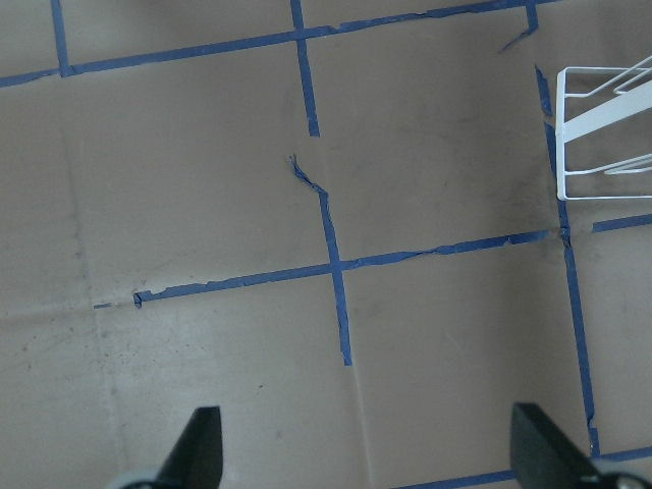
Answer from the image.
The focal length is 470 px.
- Estimate the camera's range to the spot at pixel (36, 112). In inches, please. No need to be exact.
= 19
- Along the viewing direction, how far away is the spot at pixel (621, 183) in inches? No need to be exact.
= 19
- What depth would a depth sensor at the camera report for the spot at pixel (399, 471) in inches? No need to be exact.
= 19
- The spot at pixel (511, 290) is how far from the camera in inches? No need to be exact.
= 19
- Say the depth of the spot at pixel (546, 26). In inches, please. No need to be exact.
= 19
- Find the distance between the spot at pixel (632, 445) and the camera. In inches, please. No need to be exact.
= 19
